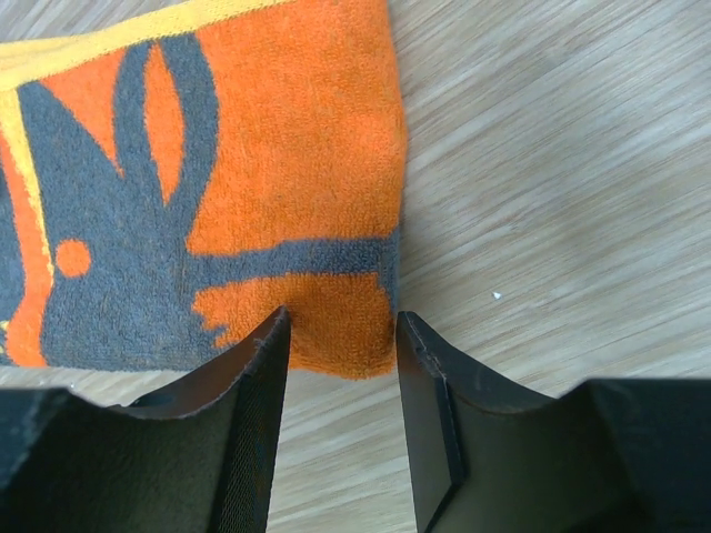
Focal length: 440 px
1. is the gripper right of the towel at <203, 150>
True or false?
true
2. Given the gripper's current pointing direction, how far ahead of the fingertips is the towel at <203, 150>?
5.0 centimeters
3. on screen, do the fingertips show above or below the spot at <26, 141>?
below
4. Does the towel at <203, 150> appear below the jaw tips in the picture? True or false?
false
